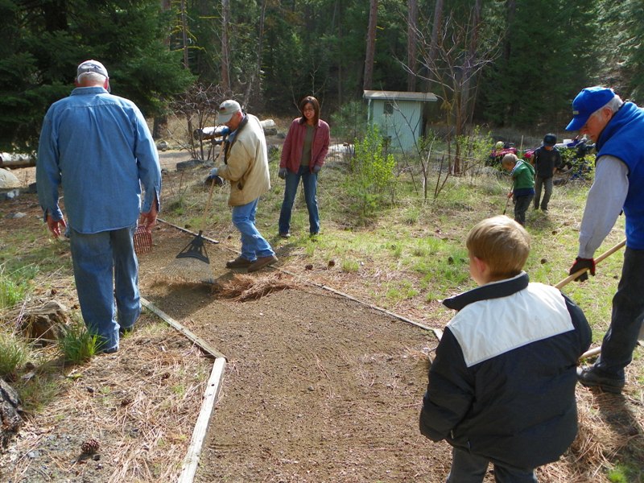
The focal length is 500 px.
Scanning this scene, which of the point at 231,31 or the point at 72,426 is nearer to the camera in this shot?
the point at 72,426

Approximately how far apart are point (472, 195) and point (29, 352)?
878cm

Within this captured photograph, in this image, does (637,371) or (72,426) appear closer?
(72,426)

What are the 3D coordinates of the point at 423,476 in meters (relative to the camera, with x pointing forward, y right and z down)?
(2.66, 0.54, 1.25)

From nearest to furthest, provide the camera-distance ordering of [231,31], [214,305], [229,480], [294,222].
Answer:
1. [229,480]
2. [214,305]
3. [294,222]
4. [231,31]

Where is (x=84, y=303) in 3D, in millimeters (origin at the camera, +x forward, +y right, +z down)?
(3646, -1730, 448)

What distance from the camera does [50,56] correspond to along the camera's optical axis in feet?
31.2

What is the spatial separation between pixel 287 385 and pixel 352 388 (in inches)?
17.7

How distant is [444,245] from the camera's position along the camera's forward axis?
6.84 meters

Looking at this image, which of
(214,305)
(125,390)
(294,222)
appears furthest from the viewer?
(294,222)

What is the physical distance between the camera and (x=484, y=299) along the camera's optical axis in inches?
71.9

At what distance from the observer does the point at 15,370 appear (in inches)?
127

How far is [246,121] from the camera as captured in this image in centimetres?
536

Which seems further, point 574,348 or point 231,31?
point 231,31

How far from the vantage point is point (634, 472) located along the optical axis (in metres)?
2.72

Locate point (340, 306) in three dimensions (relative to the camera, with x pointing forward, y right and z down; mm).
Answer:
(4816, 174, 622)

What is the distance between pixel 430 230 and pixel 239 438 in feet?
18.5

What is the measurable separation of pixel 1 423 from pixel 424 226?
6634 millimetres

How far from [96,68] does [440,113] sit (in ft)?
92.9

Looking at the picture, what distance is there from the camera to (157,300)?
492cm

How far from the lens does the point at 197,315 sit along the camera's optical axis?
15.1 feet

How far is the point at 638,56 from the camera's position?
994 inches

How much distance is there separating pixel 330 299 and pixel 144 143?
7.55ft
